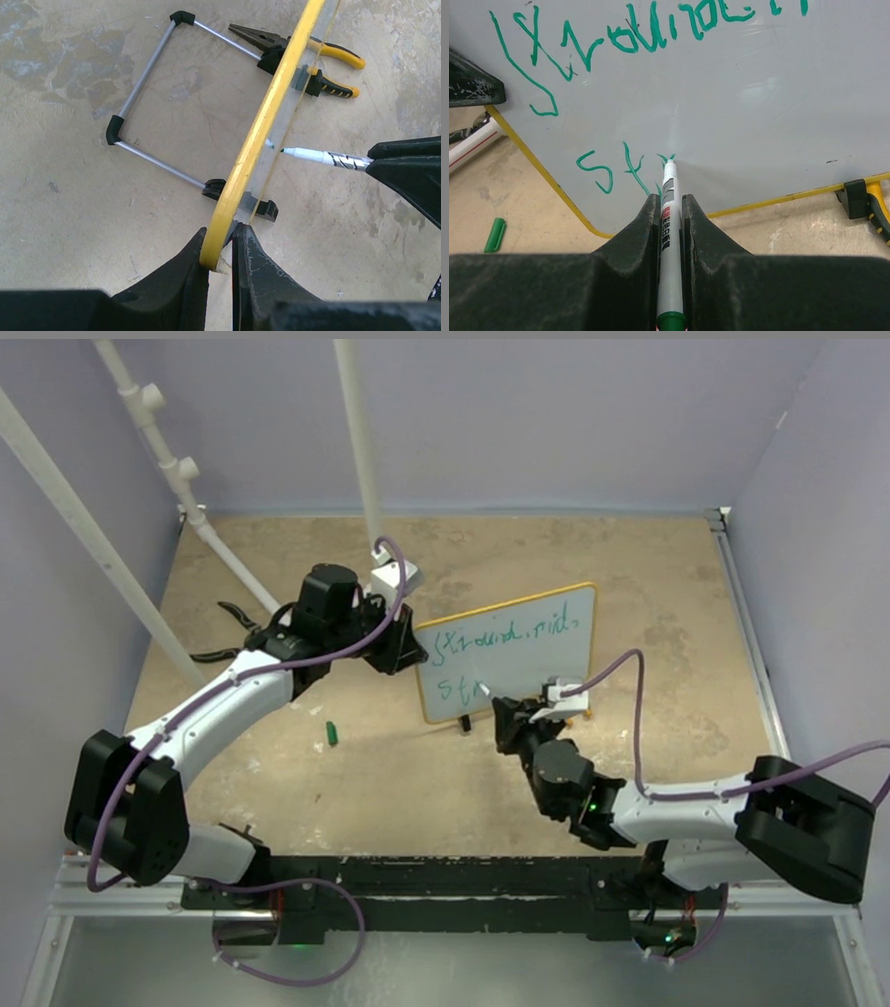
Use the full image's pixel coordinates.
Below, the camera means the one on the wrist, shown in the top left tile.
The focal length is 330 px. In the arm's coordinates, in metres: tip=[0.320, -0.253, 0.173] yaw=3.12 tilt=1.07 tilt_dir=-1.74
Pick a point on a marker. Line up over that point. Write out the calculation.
Marker: at (323, 158)
Going straight down, the gripper lands at: (187, 239)
Error right in the picture ≈ 0.086 m
Error up in the picture ≈ 0.058 m
Picture right, in the arm's axes = (cos(yaw), sin(yaw)) = (cos(3.12), sin(3.12)) = (-1.000, 0.022)
Picture up, in the arm's axes = (-sin(yaw), cos(yaw)) = (-0.022, -1.000)
Move = error right · picture right + error up · picture up = 0.086 · (-1.000, 0.022) + 0.058 · (-0.022, -1.000) = (-0.087, -0.056) m
New position = tip + move = (0.320, -0.253) + (-0.087, -0.056) = (0.233, -0.309) m
Distance to move = √((-0.087)² + (-0.056)²) = 0.103 m
Lined up before the move (within 0.02 m)? 0.103 ≥ 0.02, so no
